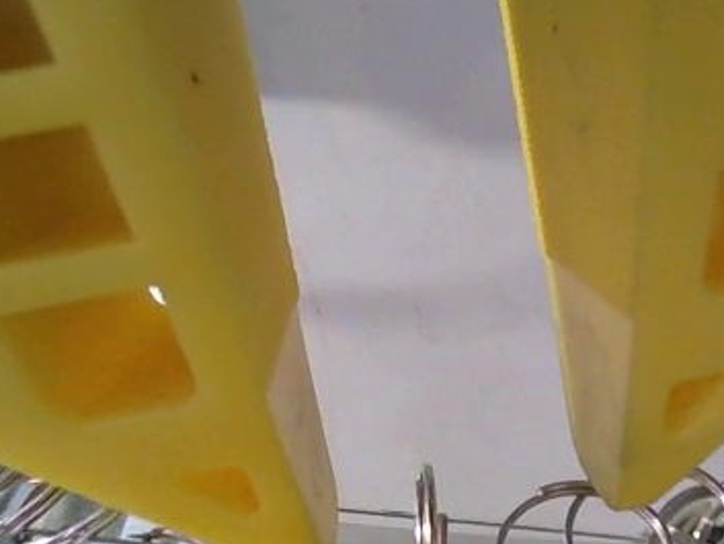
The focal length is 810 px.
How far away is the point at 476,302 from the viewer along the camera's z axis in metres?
0.407

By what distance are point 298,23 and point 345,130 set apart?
72 millimetres

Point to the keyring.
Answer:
[503,542]

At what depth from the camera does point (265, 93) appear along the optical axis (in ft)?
1.500

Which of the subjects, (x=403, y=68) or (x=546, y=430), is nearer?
(x=546, y=430)

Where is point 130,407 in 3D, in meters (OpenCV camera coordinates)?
(-0.015, 0.009, 0.055)

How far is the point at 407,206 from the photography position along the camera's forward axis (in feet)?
1.402

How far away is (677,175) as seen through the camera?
0.049 m

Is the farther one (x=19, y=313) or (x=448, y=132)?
(x=448, y=132)

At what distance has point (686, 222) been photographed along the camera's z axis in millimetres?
50

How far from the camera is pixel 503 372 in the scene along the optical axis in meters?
0.395

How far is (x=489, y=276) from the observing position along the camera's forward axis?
41.1 centimetres

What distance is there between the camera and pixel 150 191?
45 mm

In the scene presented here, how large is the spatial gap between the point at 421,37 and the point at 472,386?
0.196 m

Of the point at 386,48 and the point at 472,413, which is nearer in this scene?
the point at 472,413

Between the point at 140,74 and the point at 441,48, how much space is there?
0.429 m

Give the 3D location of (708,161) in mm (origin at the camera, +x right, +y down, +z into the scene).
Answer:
(21, -7, 48)

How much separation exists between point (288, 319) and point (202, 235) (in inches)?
0.99
